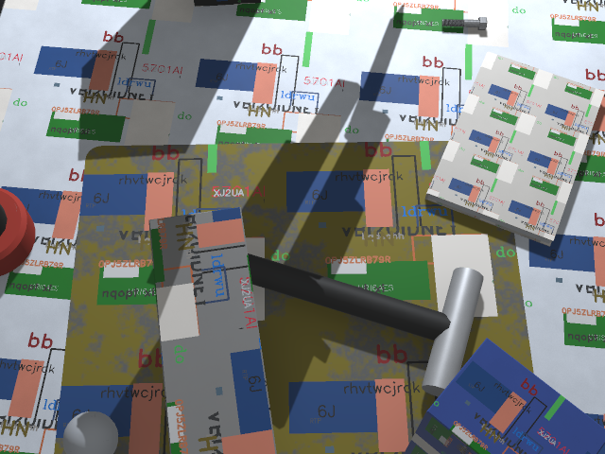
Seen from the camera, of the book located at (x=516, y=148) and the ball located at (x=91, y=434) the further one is the book.
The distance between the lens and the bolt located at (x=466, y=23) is 87.9 centimeters.
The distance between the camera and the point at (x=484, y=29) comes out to 88.3 centimeters.
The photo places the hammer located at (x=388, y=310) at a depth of 72.5 centimeters.
